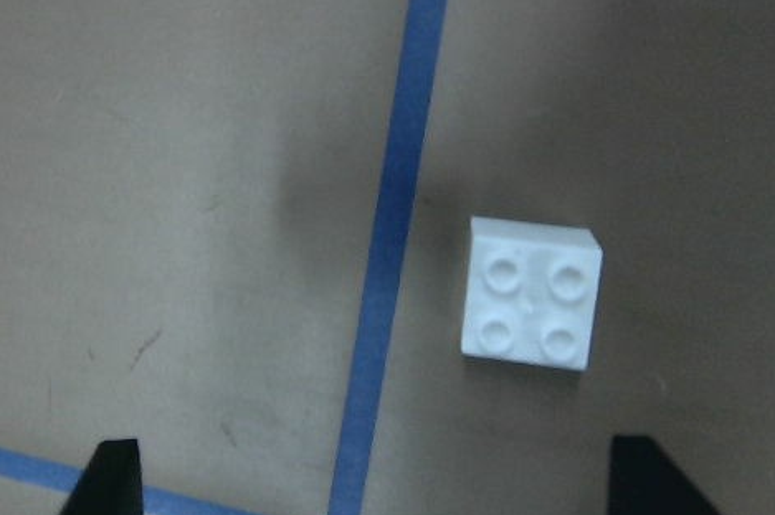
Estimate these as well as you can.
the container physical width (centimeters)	Container not found.
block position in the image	(531, 292)
